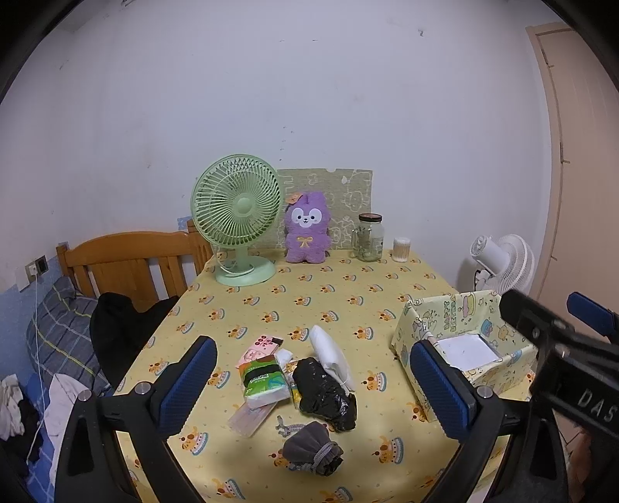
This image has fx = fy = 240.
Camera distance of point (x=324, y=74), in centimetres? Roughly is fine. 59 centimeters.
How far back from the lens is point (x=308, y=222), in centimetres? Roughly is fine. 70 centimeters.
Identify whichever of point (x=322, y=255) and point (x=393, y=353) lies farther from the camera. Point (x=322, y=255).
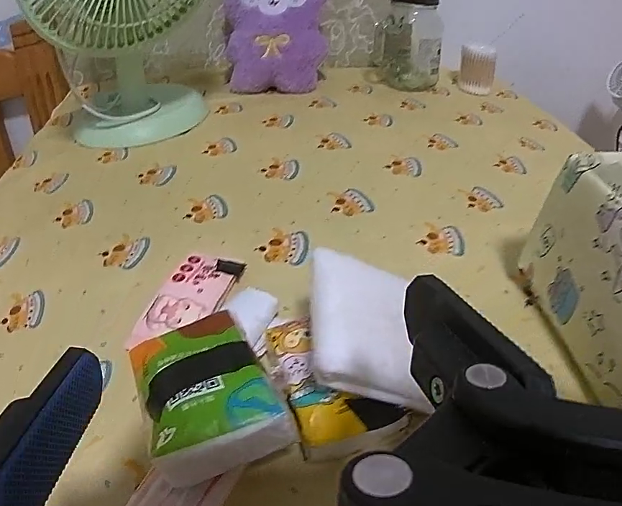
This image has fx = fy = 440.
Camera distance of point (x=408, y=136), in centimetres? Roughly is fine. 47 centimeters.
How far back from the lens is point (x=275, y=22), in centimetres? Roughly is fine. 52 centimeters.
Identify whichever of point (x=314, y=338) and point (x=193, y=452) lies farther from the camera. Point (x=314, y=338).
